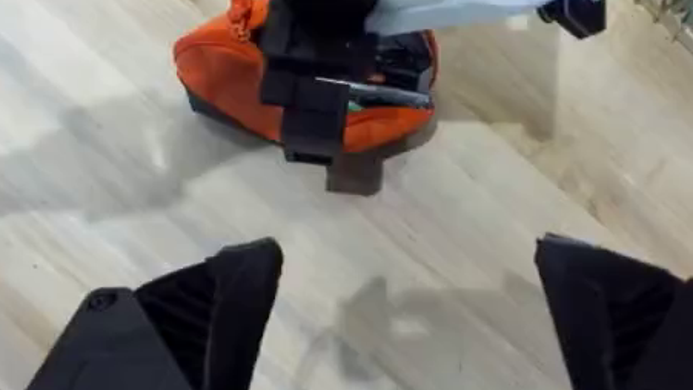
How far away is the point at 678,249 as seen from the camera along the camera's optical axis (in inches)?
18.79

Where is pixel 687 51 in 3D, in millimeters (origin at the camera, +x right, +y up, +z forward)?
(319, 135, 499)

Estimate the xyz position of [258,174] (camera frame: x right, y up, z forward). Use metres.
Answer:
(-0.077, 0.018, 0.513)

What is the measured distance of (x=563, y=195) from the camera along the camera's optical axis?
49.1cm

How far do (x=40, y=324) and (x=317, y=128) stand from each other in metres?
0.327

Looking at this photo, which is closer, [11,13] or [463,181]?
[463,181]

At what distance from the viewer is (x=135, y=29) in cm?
53.7

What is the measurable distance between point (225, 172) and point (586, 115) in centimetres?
33.1

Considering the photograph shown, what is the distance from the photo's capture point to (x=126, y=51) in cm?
53.5

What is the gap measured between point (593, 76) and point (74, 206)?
48.1 cm

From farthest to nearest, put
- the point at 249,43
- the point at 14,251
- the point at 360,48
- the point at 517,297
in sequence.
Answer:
1. the point at 14,251
2. the point at 517,297
3. the point at 249,43
4. the point at 360,48

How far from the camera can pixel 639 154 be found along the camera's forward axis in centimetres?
49.1

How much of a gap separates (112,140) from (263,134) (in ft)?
0.449

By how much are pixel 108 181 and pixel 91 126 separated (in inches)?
2.07

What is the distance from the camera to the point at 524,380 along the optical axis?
0.473 meters

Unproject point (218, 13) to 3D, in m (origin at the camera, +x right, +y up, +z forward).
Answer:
(-0.115, 0.166, 0.534)

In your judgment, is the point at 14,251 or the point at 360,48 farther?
the point at 14,251

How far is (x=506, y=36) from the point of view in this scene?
1.683ft

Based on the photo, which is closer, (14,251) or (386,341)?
(386,341)

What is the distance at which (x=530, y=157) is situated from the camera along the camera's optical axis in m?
0.497

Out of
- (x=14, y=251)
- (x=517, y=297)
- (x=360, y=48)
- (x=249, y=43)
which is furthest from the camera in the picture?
(x=14, y=251)

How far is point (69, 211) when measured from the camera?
0.520 m

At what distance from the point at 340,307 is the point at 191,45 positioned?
245mm
